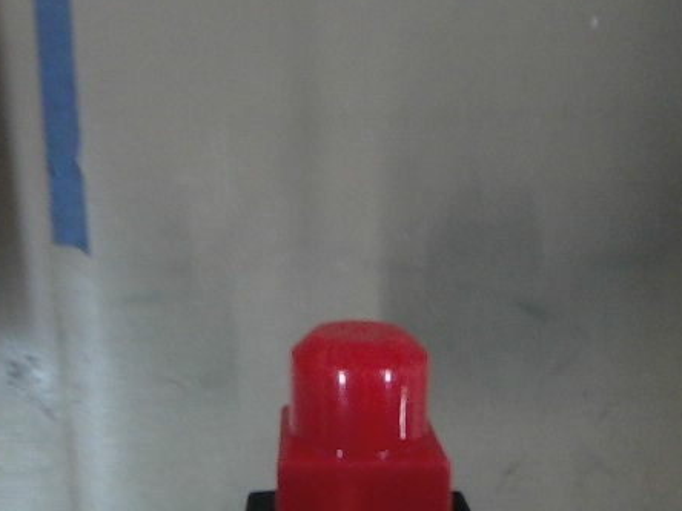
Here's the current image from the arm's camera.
[request] Need depth of the spot at <506, 510> from the camera. In cm, please.
[reply] Estimated at 21.2 centimeters.
[request] Need depth of the spot at <59, 396> from the camera. In cm, please.
[reply] Estimated at 20.2 centimeters.
[request] Need depth of the spot at <467, 295> from the camera. In cm, please.
[reply] Estimated at 20.3 centimeters.
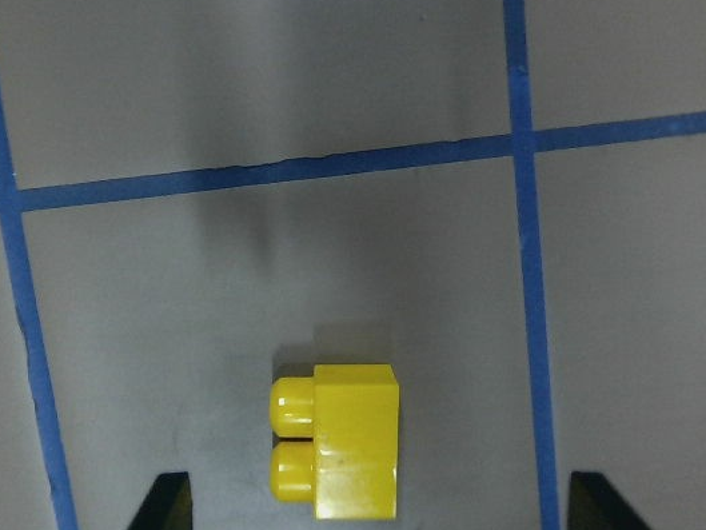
[request] Need depth of the spot at <503, 27> from the camera. In cm, please.
[reply] Estimated at 27.7 centimeters.
[request] Need depth of the spot at <78, 510> from the camera. In cm, please.
[reply] Estimated at 29.7 centimeters.
[request] Need depth of the spot at <662, 450> from the camera. In cm, please.
[reply] Estimated at 31.3 centimeters.
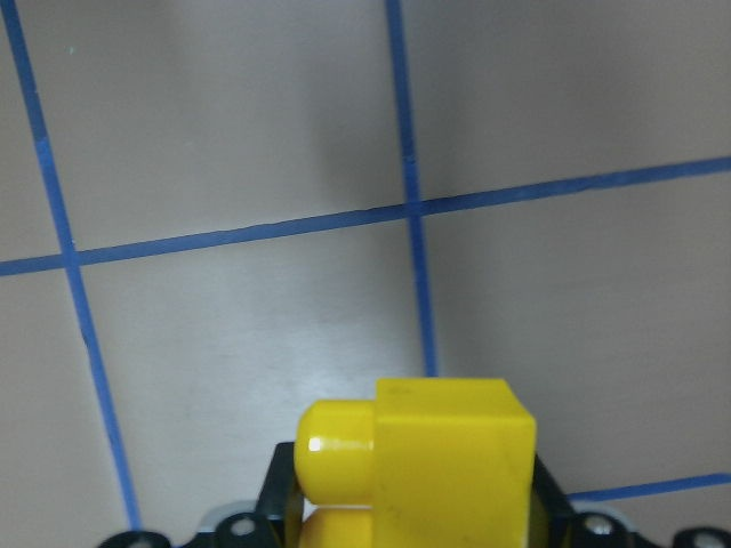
[request] Need depth of the spot at <390, 85> from the camera. In cm, please.
[reply] Estimated at 34.5 centimeters.
[request] Need depth of the spot at <691, 19> from the camera. In cm, please.
[reply] Estimated at 33.9 centimeters.
[request] Need depth of the spot at <457, 295> from the camera. In cm, please.
[reply] Estimated at 37.4 centimeters.
